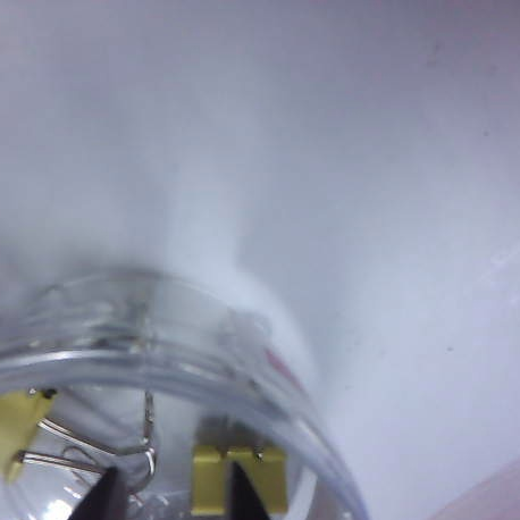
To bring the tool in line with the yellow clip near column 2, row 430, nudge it left.
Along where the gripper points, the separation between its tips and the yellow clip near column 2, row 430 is 0.031 m.
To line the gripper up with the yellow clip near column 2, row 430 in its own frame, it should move 0.048 m to the left and 0.020 m down.
